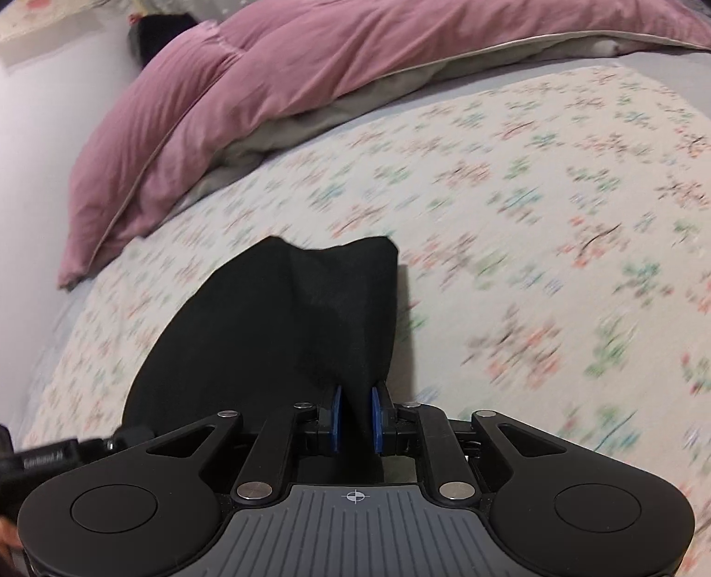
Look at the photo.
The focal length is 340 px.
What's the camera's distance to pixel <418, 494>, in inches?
2.2 in

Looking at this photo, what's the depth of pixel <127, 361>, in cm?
37.4 cm

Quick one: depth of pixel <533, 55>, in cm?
43.2 cm

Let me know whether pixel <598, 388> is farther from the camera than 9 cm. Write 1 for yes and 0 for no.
1

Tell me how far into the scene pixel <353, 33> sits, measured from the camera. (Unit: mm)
465 mm

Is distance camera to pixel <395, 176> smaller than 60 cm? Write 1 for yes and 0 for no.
1

